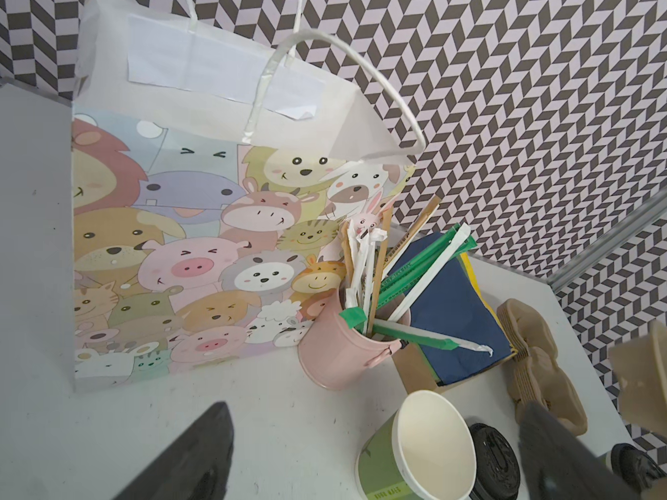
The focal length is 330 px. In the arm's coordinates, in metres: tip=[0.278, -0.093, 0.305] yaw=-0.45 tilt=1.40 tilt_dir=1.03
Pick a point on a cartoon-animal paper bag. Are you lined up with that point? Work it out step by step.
Cartoon-animal paper bag: at (189, 236)
Where the gripper would land if it went straight down: below the picture
Error right in the picture ≈ -0.076 m
Error up in the picture ≈ 0.120 m
Picture right, in the arm's axes = (cos(yaw), sin(yaw)) = (cos(-0.45), sin(-0.45)) = (0.900, -0.435)
Picture up, in the arm's axes = (-sin(yaw), cos(yaw)) = (0.435, 0.900)
Move = error right * picture right + error up * picture up = -0.076 * (0.900, -0.435) + 0.120 * (0.435, 0.900) = (-0.016, 0.141) m
New position = tip + move = (0.278, -0.093) + (-0.016, 0.141) = (0.262, 0.048) m
Distance to move = sqrt((-0.016)^2 + 0.141^2) = 0.142 m
Lined up (within 0.02 m)? 0.142 >= 0.02, so no
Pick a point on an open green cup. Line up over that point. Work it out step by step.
Open green cup: at (418, 450)
Where the gripper would land if it went straight down: below the picture
Error right in the picture ≈ 0.190 m
Error up in the picture ≈ 0.093 m
Picture right, in the arm's axes = (cos(yaw), sin(yaw)) = (cos(-0.45), sin(-0.45)) = (0.900, -0.435)
Picture up, in the arm's axes = (-sin(yaw), cos(yaw)) = (0.435, 0.900)
Move = error right * picture right + error up * picture up = 0.190 * (0.900, -0.435) + 0.093 * (0.435, 0.900) = (0.211, 0.001) m
New position = tip + move = (0.278, -0.093) + (0.211, 0.001) = (0.489, -0.092) m
Distance to move = sqrt(0.211^2 + 0.001^2) = 0.211 m
Lined up before moving (within 0.02 m)? 0.211 >= 0.02, so no
